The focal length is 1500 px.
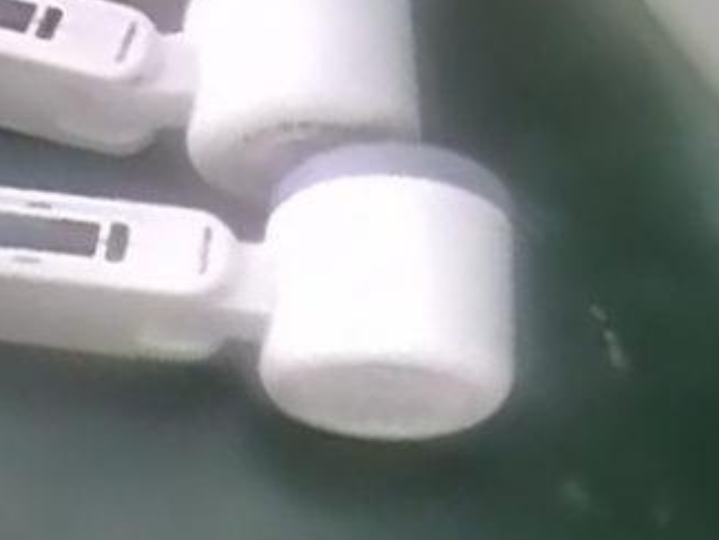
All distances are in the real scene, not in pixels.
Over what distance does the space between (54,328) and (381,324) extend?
0.259 feet

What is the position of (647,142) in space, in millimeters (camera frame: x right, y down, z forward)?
(79, -35, 426)

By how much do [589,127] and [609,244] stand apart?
1.34 inches

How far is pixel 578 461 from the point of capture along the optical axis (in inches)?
14.92

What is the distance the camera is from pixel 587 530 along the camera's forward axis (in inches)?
14.72

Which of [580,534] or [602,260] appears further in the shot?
[602,260]

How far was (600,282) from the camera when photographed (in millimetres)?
407

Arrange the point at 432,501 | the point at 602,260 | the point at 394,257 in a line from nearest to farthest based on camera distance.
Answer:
the point at 394,257 < the point at 432,501 < the point at 602,260

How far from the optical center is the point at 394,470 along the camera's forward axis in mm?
375

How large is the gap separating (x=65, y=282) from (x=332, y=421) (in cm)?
7.3

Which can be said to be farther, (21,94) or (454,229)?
(21,94)

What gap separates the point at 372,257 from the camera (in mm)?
336

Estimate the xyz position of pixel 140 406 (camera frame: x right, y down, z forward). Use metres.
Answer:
(-0.054, 0.034, 0.370)

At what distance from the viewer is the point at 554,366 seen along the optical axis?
38.9cm

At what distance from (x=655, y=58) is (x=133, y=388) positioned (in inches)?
6.98

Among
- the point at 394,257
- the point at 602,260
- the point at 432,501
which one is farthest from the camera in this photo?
the point at 602,260

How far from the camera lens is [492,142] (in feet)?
1.35

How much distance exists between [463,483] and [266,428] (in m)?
0.05

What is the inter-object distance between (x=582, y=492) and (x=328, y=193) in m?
0.10

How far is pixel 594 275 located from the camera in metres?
0.41

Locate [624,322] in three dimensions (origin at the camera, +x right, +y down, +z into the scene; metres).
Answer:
(0.069, 0.014, 0.403)

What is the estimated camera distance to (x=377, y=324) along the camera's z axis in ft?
1.10
